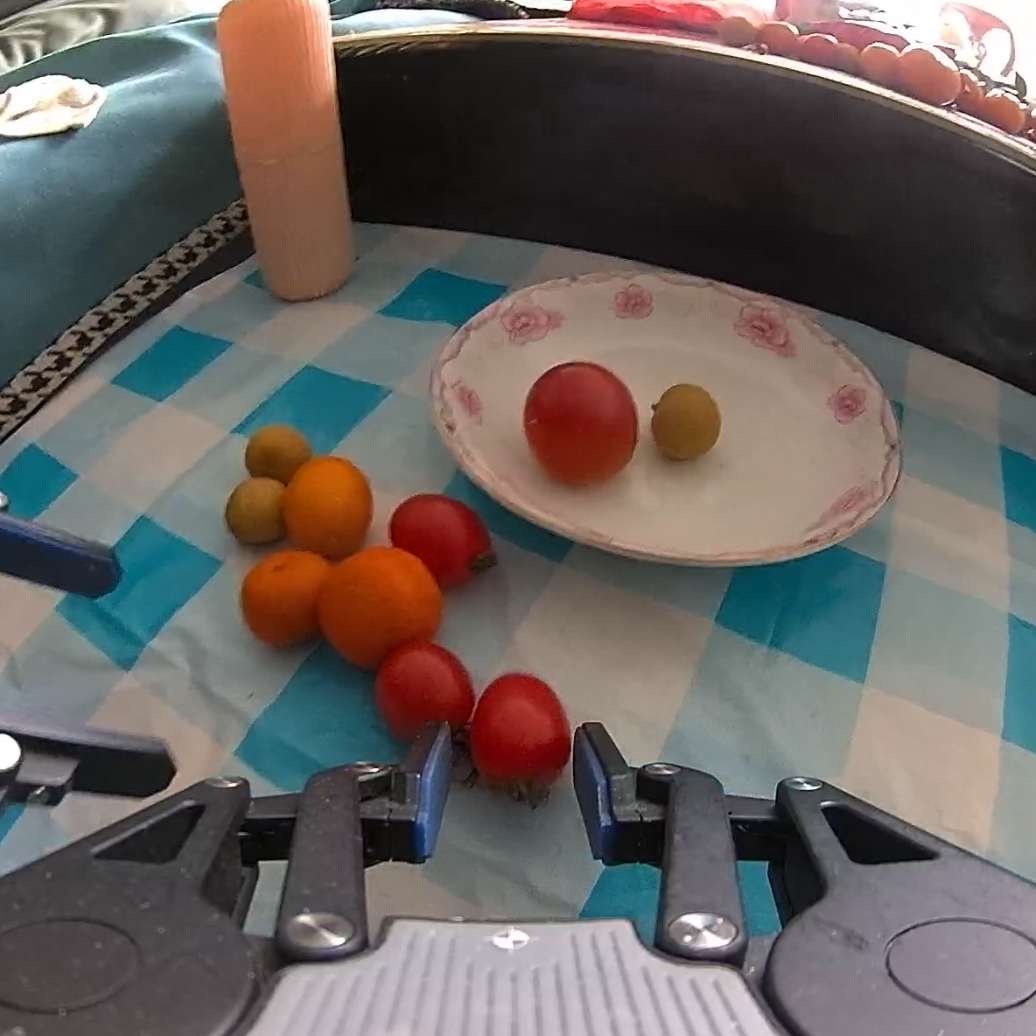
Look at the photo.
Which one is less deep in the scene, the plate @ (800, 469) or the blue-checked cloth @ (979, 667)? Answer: blue-checked cloth
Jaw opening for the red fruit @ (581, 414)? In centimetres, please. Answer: 4.0
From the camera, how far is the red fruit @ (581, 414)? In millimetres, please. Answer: 215
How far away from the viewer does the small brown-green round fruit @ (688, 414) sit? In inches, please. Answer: 9.1
